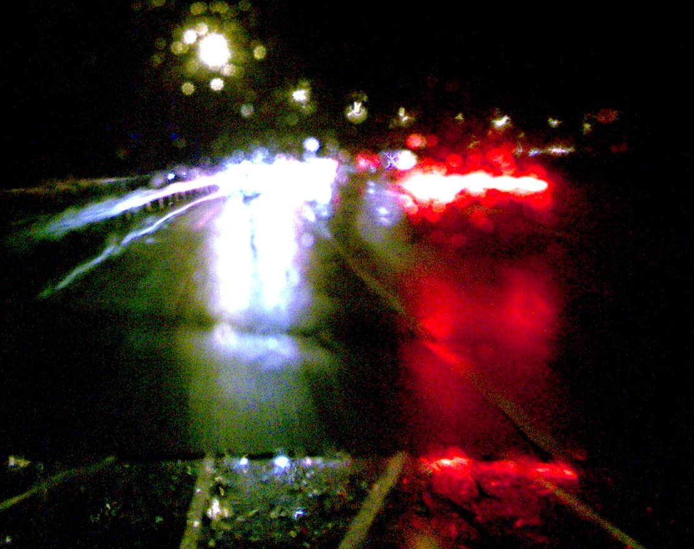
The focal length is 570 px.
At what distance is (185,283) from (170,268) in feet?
3.61

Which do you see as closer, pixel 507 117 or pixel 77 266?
pixel 507 117

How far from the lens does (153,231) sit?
12918 mm

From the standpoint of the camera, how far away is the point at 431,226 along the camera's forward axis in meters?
7.66

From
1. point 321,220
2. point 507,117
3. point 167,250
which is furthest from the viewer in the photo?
point 321,220

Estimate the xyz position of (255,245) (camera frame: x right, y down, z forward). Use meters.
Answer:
(-1.68, -0.51, 10.85)

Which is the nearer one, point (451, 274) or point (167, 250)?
point (451, 274)

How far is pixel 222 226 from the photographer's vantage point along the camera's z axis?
13742mm

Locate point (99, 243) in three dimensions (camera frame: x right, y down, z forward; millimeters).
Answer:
(-4796, -513, 10685)

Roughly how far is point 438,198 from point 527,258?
1199mm

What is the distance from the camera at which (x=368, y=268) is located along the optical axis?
8731mm

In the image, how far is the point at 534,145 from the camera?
7291 millimetres

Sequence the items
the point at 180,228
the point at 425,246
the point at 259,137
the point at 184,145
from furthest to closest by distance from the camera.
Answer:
the point at 184,145 > the point at 259,137 > the point at 180,228 > the point at 425,246

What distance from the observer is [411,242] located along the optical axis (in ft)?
28.6

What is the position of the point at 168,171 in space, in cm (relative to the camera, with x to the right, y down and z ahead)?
(-870, -493, 2725)

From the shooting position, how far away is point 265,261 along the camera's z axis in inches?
363

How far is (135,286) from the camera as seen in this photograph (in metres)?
7.56

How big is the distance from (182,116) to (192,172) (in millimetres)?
3591

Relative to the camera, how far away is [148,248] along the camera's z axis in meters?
10.4

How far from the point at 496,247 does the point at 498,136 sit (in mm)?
1367

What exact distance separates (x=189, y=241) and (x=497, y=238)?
20.6 feet

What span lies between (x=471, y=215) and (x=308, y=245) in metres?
3.97

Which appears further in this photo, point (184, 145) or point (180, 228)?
point (184, 145)
